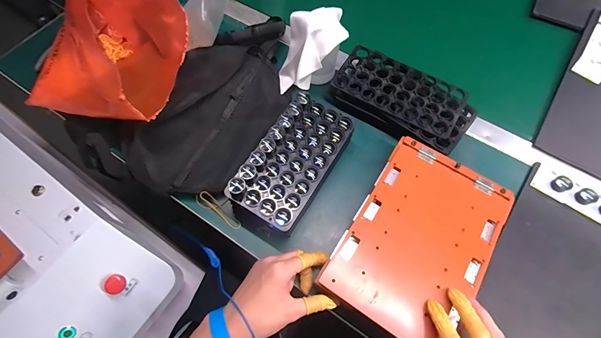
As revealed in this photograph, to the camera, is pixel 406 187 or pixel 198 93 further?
pixel 198 93

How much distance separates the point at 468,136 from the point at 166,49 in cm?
50.6

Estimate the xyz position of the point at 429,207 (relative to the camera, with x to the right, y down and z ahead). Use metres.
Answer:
(0.171, 0.050, 0.425)

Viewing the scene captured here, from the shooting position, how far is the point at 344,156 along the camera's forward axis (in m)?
0.50

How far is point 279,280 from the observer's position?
0.37 m

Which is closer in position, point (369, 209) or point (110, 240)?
point (369, 209)

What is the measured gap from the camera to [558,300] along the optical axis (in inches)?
16.81

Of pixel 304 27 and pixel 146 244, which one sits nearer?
pixel 304 27

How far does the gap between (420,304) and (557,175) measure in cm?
30.2

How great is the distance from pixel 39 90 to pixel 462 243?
68.7 centimetres

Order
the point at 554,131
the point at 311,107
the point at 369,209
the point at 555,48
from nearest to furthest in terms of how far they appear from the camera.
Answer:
1. the point at 369,209
2. the point at 311,107
3. the point at 554,131
4. the point at 555,48

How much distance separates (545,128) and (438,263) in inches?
12.73

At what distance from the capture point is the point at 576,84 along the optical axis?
22.07 inches

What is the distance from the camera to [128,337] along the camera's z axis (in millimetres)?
502

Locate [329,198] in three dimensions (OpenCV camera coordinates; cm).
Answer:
(4.3, 4.4, 47.8)

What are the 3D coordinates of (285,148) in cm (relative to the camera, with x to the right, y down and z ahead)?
(-2.2, -2.9, 44.6)

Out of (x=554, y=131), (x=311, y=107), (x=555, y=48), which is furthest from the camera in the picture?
(x=555, y=48)

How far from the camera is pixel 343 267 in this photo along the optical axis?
0.38 metres

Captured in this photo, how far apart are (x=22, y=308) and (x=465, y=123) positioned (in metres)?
0.68

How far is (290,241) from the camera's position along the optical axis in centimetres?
44.3

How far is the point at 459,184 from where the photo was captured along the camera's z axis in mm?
439

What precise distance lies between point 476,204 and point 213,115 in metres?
0.41

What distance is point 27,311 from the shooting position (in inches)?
16.69
